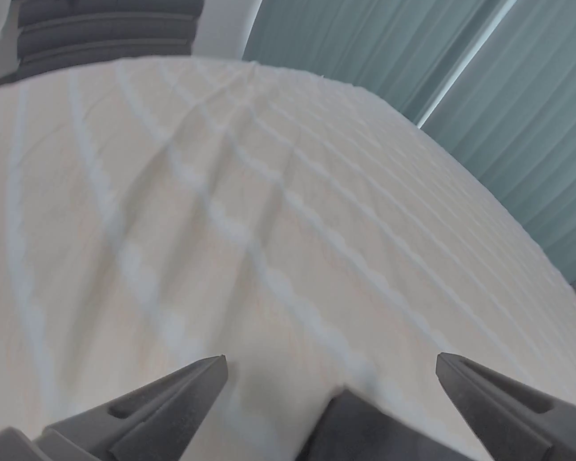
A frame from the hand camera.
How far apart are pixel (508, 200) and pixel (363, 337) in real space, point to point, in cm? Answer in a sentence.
The vector from pixel (508, 200) to pixel (363, 337) has a length of 141.2 centimeters.
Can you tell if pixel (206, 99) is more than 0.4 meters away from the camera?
no
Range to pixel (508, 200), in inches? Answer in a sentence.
From the lens, pixel (508, 200) is about 36.4 inches away.
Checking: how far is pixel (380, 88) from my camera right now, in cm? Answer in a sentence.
The z-distance from the camera to pixel (380, 88) is 119.0 centimeters.
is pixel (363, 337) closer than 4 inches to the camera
no
